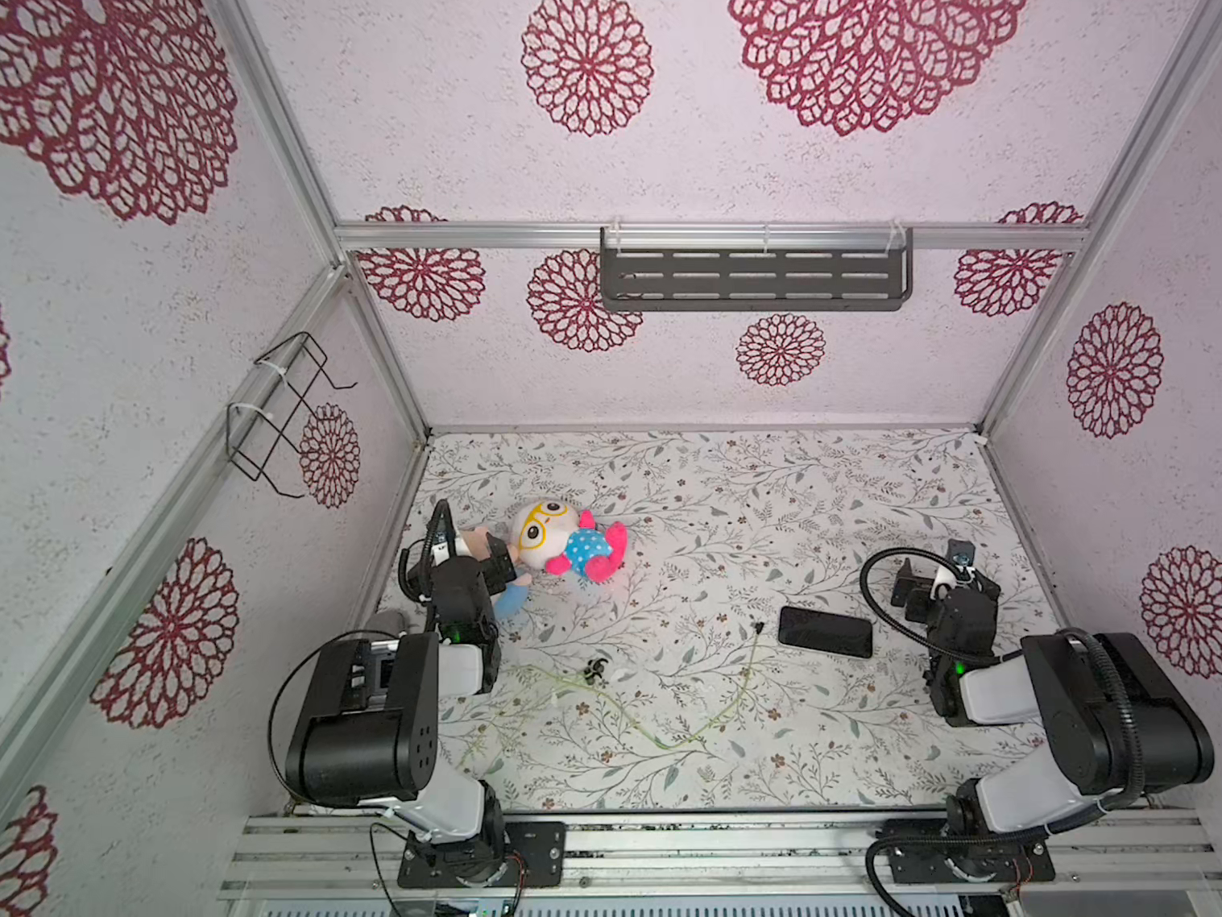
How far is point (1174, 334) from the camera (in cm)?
83.3
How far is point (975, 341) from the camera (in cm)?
112.5
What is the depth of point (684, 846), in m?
0.771
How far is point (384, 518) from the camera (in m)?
1.152
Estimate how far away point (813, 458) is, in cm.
119.7
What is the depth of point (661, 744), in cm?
84.5
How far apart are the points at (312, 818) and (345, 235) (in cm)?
84.5
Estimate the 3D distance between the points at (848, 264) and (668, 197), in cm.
30.2
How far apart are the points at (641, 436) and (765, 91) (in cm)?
63.4
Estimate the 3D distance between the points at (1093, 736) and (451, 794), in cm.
57.0
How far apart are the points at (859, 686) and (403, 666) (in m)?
0.661
